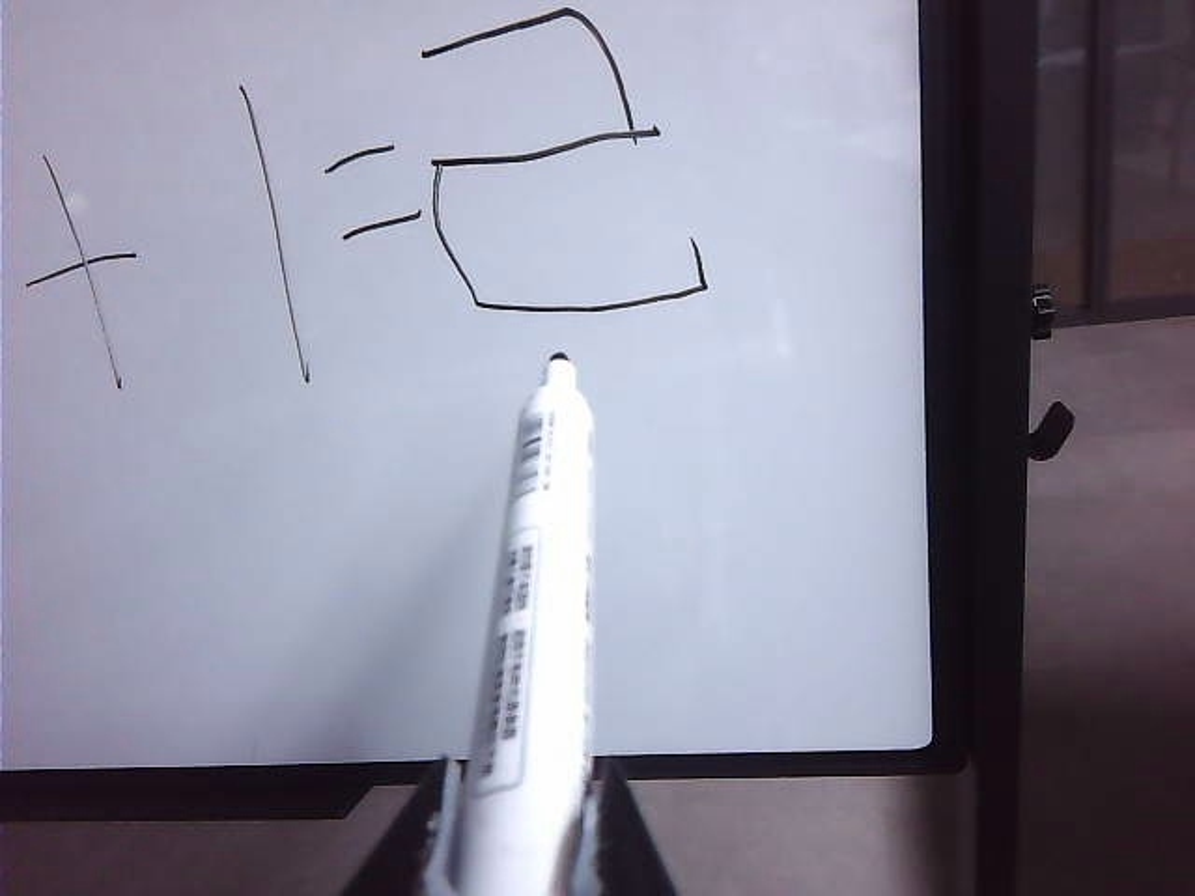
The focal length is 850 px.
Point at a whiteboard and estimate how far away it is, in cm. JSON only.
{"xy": [251, 549], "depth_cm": 44.8}
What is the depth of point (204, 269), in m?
0.386
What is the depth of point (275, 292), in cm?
38.6
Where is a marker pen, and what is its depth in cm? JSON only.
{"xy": [529, 764], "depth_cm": 9.6}
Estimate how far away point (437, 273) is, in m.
0.372
